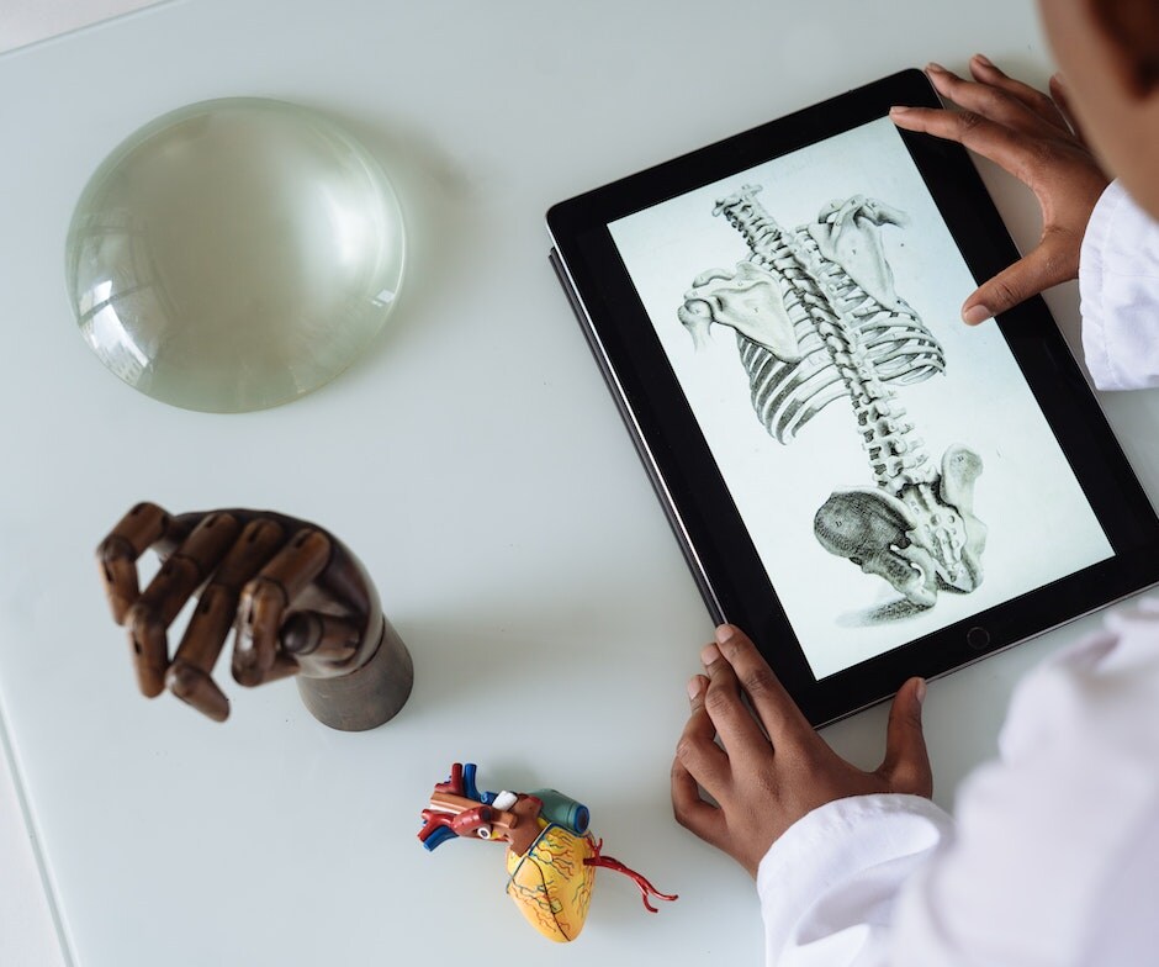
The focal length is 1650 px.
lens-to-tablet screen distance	896 mm.
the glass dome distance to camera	869 mm.
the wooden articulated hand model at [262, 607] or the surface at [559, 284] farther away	The surface at [559, 284].
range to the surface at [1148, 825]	664 mm.
